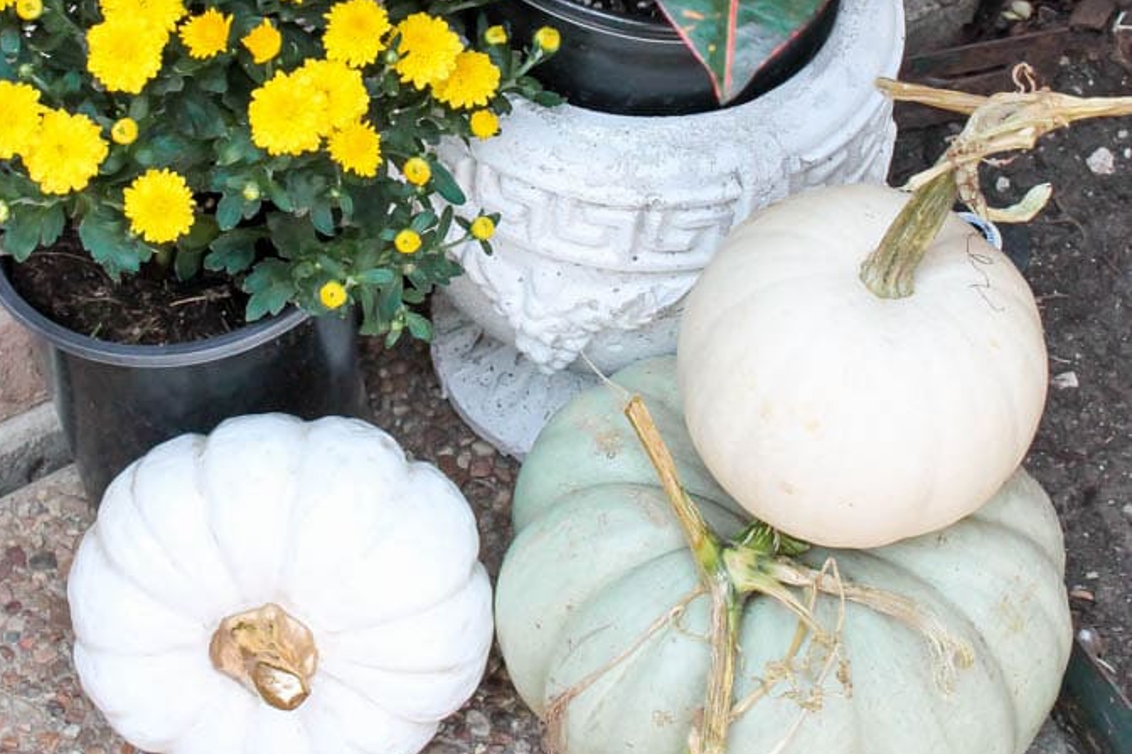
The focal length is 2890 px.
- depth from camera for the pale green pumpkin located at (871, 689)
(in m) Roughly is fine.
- The camera is 1.43m from the pale green pumpkin located at (871, 689).
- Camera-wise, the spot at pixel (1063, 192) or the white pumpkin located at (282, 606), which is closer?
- The white pumpkin located at (282, 606).
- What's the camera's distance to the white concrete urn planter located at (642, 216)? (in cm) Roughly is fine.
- 153cm from the camera.
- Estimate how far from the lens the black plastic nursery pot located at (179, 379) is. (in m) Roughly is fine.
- The black plastic nursery pot located at (179, 379) sits about 1.55m away.
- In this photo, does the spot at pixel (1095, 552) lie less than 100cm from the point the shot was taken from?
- no
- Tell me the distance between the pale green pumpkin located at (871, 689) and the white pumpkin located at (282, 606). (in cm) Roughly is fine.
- Estimated: 31cm.
